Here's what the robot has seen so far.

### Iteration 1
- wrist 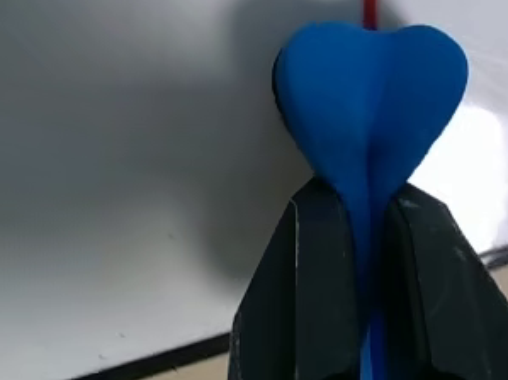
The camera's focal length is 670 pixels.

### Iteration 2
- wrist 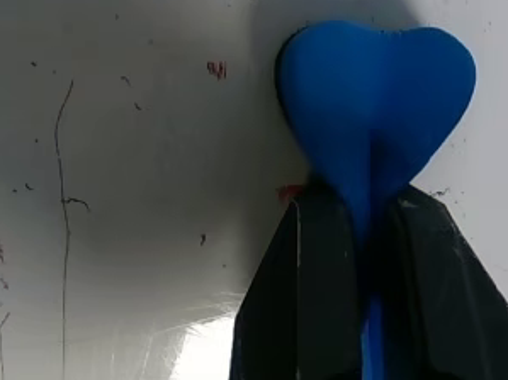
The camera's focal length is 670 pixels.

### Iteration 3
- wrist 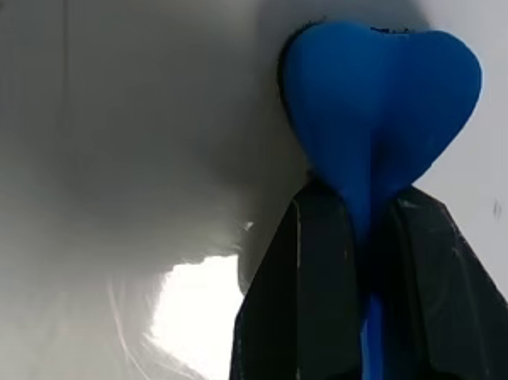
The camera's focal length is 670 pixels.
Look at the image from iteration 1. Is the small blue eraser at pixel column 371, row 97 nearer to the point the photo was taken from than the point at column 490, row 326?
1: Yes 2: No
2
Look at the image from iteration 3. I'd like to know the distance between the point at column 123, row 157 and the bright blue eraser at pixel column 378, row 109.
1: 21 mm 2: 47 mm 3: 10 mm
2
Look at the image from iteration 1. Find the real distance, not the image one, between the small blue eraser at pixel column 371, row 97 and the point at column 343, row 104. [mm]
5 mm
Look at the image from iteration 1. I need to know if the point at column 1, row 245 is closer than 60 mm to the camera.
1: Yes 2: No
2
